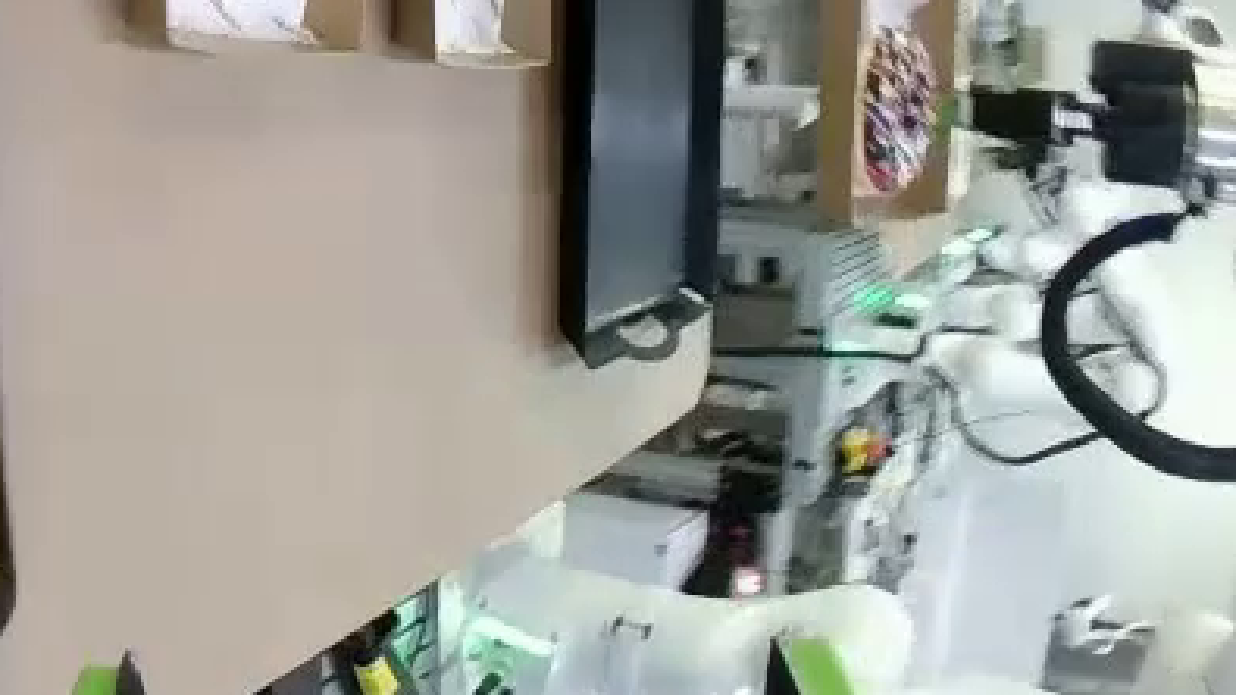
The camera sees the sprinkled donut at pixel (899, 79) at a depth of 59.0 cm.
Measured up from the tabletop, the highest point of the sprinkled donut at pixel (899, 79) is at 25.6 cm.
